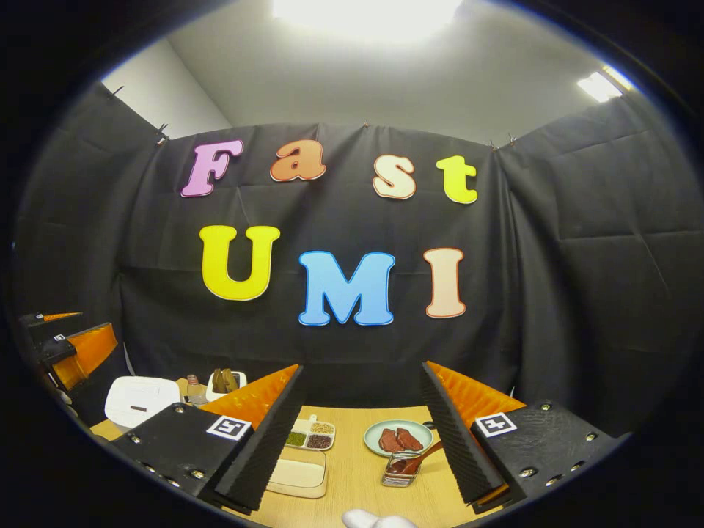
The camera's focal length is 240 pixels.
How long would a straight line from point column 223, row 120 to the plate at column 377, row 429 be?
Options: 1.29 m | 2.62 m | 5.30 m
2.62 m

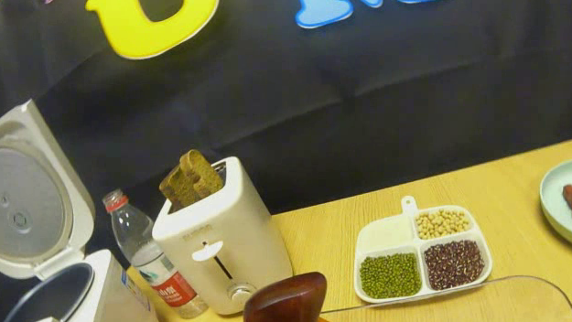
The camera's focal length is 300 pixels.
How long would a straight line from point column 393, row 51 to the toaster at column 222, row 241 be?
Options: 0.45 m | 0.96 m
0.45 m

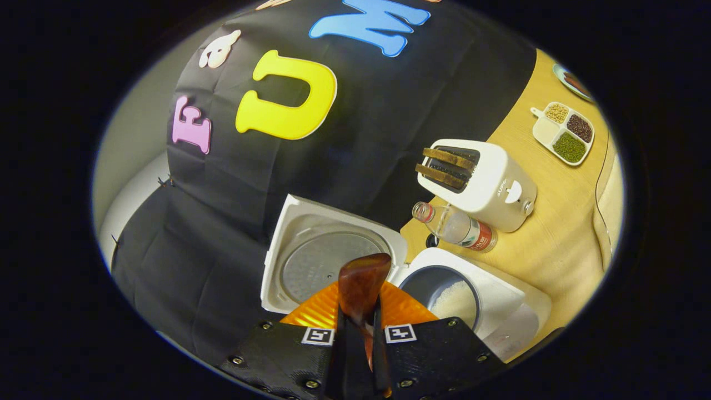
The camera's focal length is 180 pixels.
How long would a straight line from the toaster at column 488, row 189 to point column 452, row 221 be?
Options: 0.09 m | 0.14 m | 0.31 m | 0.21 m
0.09 m

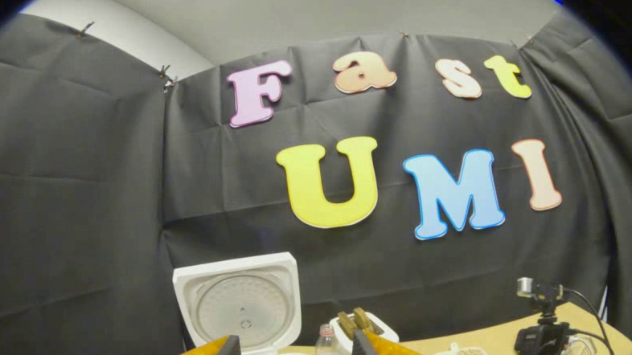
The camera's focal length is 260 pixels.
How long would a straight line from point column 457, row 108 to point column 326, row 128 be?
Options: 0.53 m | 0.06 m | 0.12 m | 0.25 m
0.53 m

